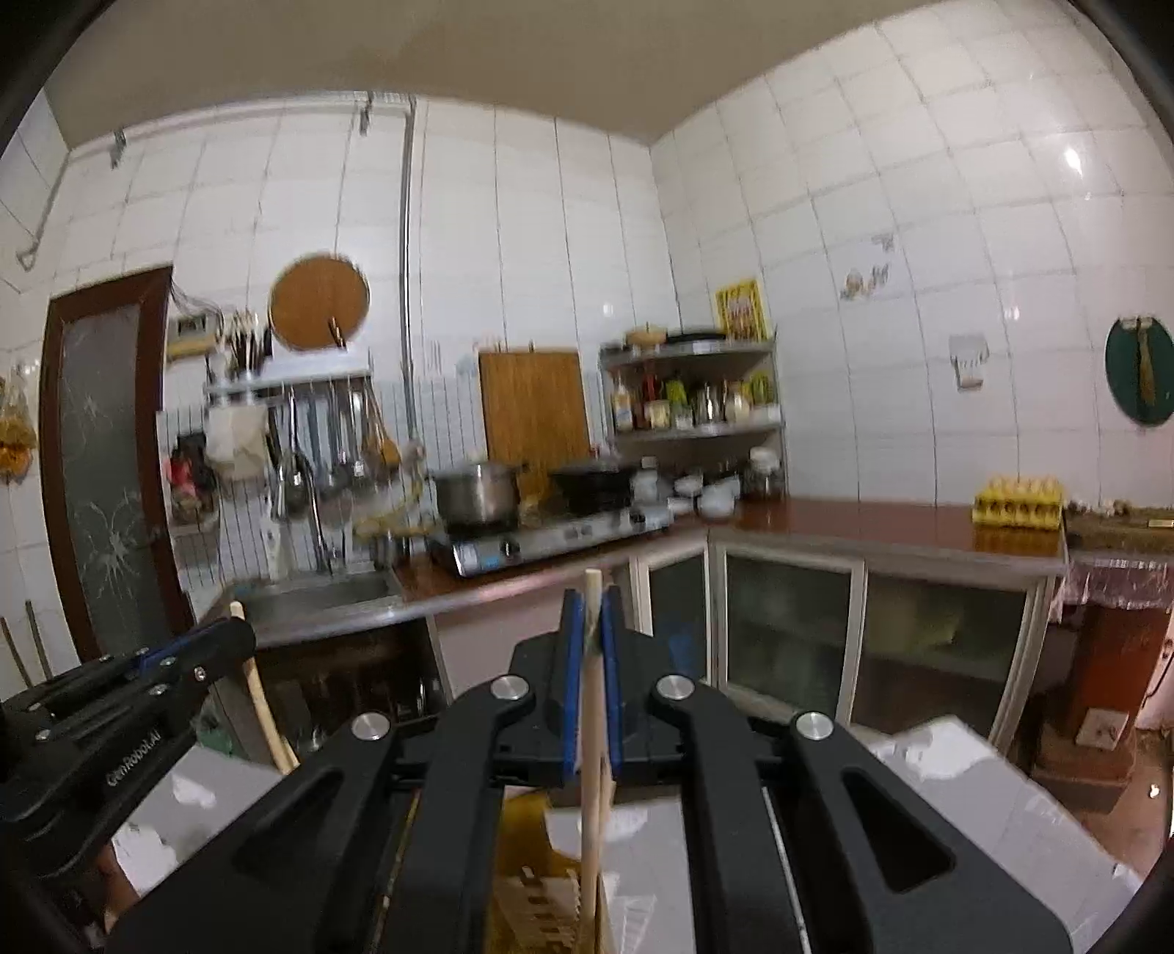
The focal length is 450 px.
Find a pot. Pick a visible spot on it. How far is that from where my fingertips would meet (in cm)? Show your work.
Where the fingertips would meet: at (592, 607), depth: about 12.9 cm
Pot: at (475, 494), depth: about 121.9 cm
Forward = object depth - fingertip depth = 121.9 - 12.9 = 109.0 cm
Right of the fingertips: about -31.4 cm
Down from the fingertips: about -0.1 cm
Straight-line distance = sqrt(forward^2 + right^2 + down^2) = sqrt(109.0^2 + (-31.4)^2 + (-0.1)^2) = 113.4 cm
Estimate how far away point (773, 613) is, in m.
1.292
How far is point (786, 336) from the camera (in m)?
1.680
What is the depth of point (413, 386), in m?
1.473
